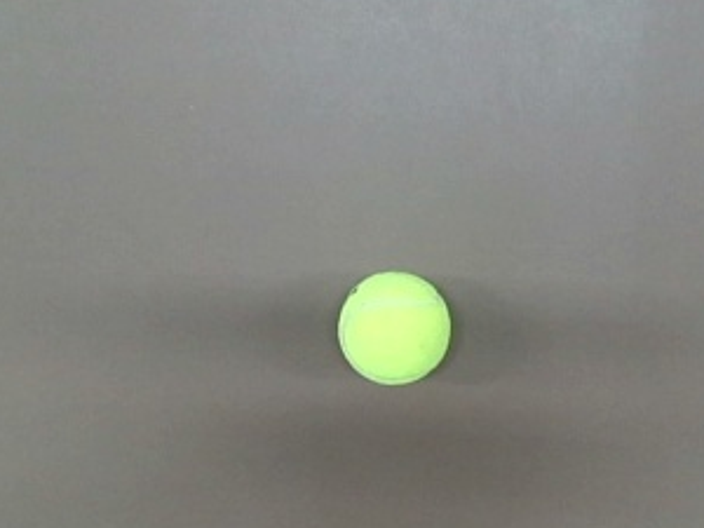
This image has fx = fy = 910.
Depth to the spot at pixel <620, 134>, please. (Unit: cm)
I'd estimate 53.0 cm.
The spot at pixel <475, 468> — depth? (Unit: cm)
Somewhere near 57.7 cm.
What is the distance between the spot at pixel <475, 468> and the spot at pixel <700, 123>, measured point to point? (Unit: cm)
About 25.4 cm.
How far off is the spot at pixel <177, 151> from the spot at pixel <620, 134>? (Unit: cm)
That's roughly 26.7 cm.
Could you check if the spot at pixel <700, 123> is closer to the camera than 30 cm?
no
I need the actual distance from the spot at pixel <458, 411> to the spot at pixel <317, 165>, not the on-screen one. (Unit: cm)
approx 17.7 cm
Give the depth of the spot at pixel <458, 411> relative to the camera. (Unit: cm)
The camera is 57.2 cm from the spot at pixel <458, 411>.
What's the range from the camera to the spot at pixel <10, 317>? (Unit: cm)
It's 59.1 cm away.
